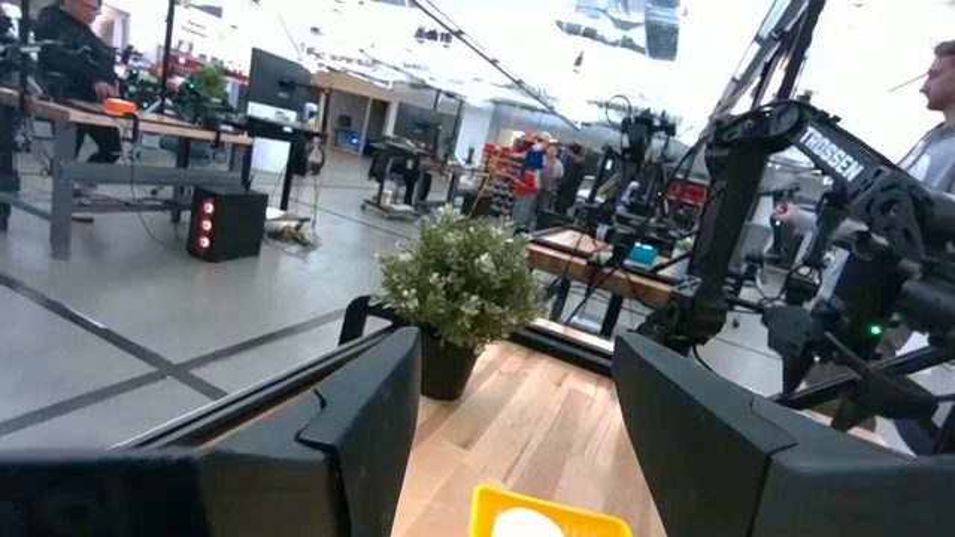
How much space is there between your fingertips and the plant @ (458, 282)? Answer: Approximately 39.5 centimetres.
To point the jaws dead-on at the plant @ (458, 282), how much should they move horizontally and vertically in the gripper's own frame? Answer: Left: 3.4 centimetres; down: 12.6 centimetres.
